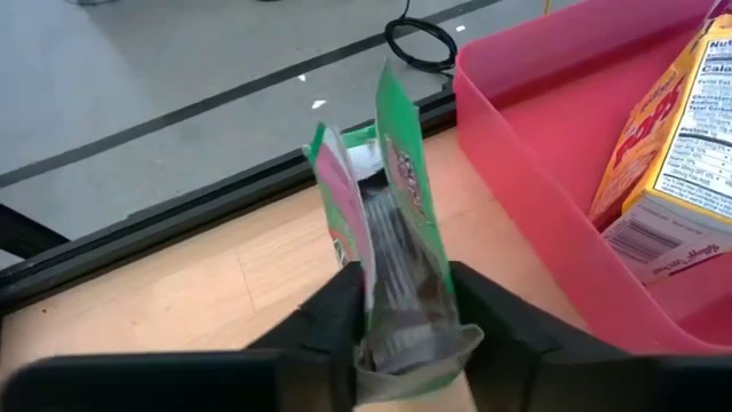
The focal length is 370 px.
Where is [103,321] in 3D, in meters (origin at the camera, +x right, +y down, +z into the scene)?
(-0.162, 0.067, 0.223)

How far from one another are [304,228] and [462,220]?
0.102 metres

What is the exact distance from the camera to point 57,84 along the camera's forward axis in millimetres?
1658

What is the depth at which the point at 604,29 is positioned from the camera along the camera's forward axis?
24.9 cm

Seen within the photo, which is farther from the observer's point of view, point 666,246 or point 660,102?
point 660,102

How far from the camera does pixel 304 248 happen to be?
23.7 centimetres

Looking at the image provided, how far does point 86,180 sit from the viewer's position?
54.15 inches

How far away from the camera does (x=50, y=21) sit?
1.904 meters

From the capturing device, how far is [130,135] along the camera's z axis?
4.811 feet

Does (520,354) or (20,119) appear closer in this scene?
(520,354)

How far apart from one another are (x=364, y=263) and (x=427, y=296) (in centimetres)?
1.7

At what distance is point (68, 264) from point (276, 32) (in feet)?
5.615

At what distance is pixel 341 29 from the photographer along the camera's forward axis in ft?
5.432

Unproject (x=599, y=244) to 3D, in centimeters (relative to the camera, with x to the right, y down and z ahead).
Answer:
(9.6, 1.4, 15.3)

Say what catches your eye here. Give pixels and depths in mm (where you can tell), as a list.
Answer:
- pink tray (538, 149)
- green packet (394, 218): 93 mm

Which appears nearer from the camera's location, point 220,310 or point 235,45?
point 220,310

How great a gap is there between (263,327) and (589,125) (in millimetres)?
257

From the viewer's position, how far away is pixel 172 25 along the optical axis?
1801 millimetres
